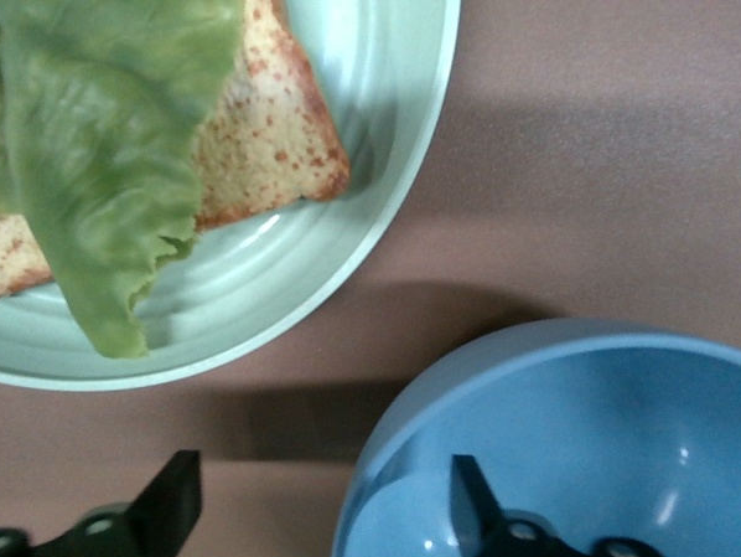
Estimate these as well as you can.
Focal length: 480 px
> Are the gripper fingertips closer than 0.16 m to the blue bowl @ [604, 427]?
Yes.
